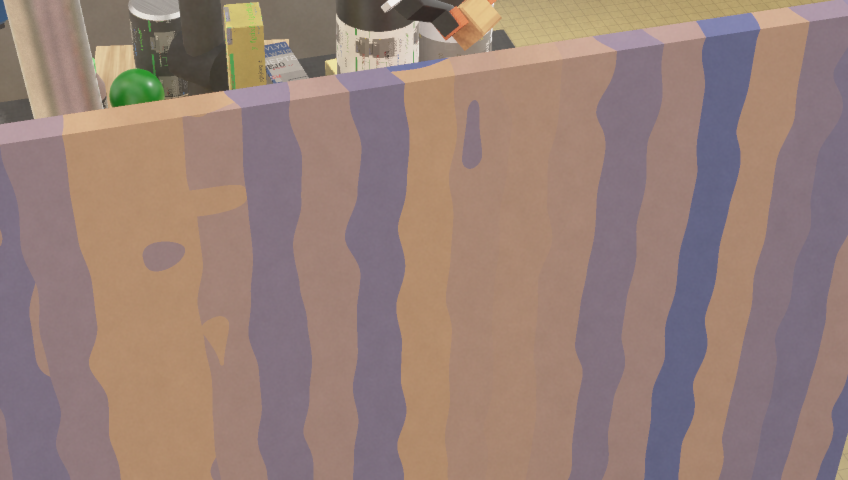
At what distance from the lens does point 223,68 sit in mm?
1595

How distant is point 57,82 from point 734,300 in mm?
518

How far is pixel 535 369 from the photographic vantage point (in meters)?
1.085

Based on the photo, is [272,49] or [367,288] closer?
[367,288]

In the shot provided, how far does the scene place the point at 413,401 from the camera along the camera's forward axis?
106.7cm

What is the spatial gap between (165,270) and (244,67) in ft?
1.986

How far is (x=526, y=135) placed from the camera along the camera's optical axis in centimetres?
95.1

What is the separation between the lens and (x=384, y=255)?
3.204 ft

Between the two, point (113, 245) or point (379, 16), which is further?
point (379, 16)

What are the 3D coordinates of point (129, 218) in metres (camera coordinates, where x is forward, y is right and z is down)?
(0.899, -0.173, -0.013)

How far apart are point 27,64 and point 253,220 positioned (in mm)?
287

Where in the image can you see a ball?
(135, 88)

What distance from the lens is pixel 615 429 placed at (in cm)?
115.2

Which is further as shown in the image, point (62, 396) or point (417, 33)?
point (417, 33)

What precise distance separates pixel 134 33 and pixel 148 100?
3.41 inches

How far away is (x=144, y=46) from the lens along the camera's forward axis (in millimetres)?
1701

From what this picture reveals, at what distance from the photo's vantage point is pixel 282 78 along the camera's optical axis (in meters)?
1.701

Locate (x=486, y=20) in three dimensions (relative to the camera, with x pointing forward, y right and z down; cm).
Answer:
(121.0, 4.9, -17.4)
